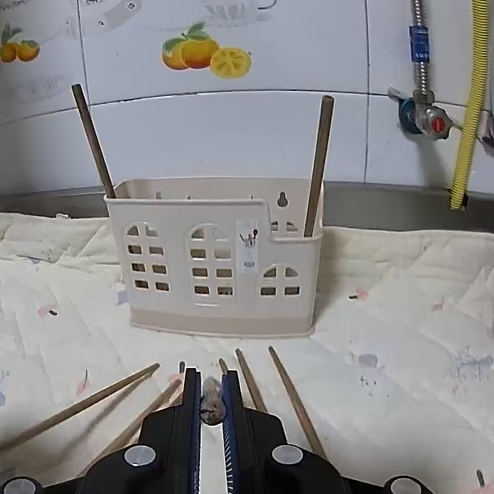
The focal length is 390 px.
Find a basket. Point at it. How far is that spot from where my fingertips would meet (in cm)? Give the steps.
Where the fingertips would meet: pixel (209, 391), depth ≈ 12.9 cm
Basket: pixel (215, 256), depth ≈ 33.7 cm
Forward = object depth - fingertip depth = 33.7 - 12.9 = 20.8 cm
Right of the fingertips ≈ 0.7 cm
Down from the fingertips ≈ -6.2 cm
Total distance = sqrt(forward^2 + right^2 + down^2) = sqrt(20.8^2 + 0.7^2 + (-6.2)^2) = 21.7 cm
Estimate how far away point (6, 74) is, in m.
0.41
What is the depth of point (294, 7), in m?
0.33
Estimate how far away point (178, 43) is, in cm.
37.2
